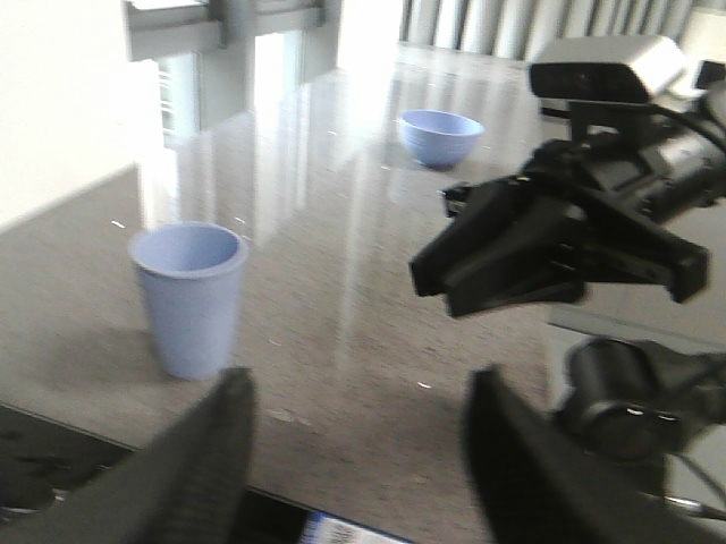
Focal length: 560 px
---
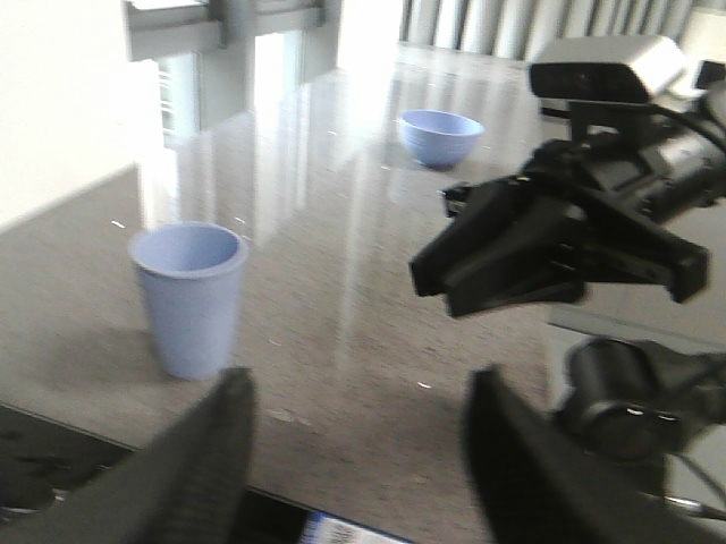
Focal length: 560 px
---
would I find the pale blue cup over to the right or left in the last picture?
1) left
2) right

1

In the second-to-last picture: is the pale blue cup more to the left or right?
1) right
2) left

2

